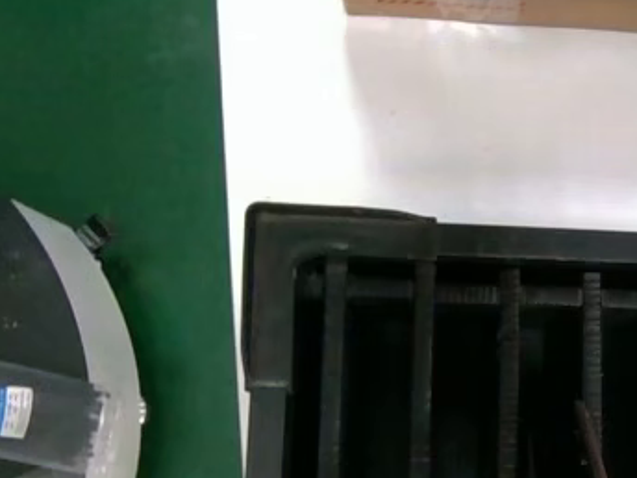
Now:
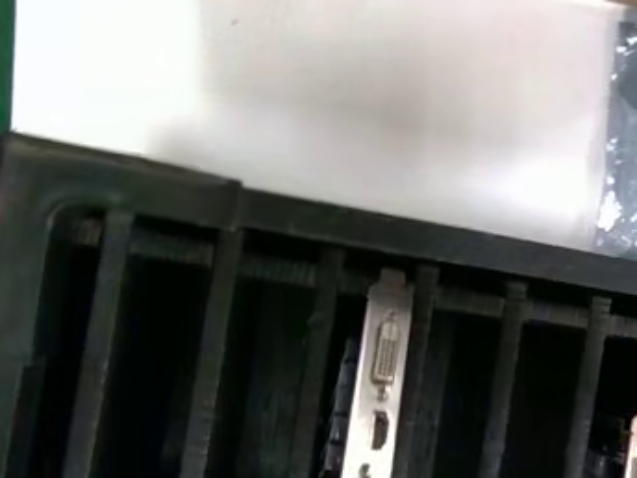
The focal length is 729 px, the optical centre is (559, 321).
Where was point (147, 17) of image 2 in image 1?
[313, 120]
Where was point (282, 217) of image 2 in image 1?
[472, 244]
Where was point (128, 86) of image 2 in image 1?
[305, 178]
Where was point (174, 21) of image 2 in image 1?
[335, 119]
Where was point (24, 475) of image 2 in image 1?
out of view
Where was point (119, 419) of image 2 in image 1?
[351, 443]
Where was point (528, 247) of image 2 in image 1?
out of view
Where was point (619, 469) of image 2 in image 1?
out of view
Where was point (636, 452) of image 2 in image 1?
out of view
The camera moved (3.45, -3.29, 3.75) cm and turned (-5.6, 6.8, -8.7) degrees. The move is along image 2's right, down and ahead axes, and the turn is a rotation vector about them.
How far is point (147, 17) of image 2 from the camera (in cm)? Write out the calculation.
In image 1: (313, 120)
Lens distortion: too large to triangulate
Depth ≈ 36.7 cm
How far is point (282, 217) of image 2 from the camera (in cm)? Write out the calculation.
In image 1: (472, 244)
Lens distortion: small
Without the rotation = (472, 244) rotated by (5.6, -6.8, 8.7) degrees = (399, 149)
Shift in x = 399 - 282 = 117 px
Pixels from centre = 399 - 559 = -160 px
Depth = (focal length * move right - pixels from centre * move ahead) / shift = (729 * 3.45 - (-160) * 3.75) / 117 = (2515.05 - (-600)) / 117 = 3115.05 / 117 = 26.6 cm
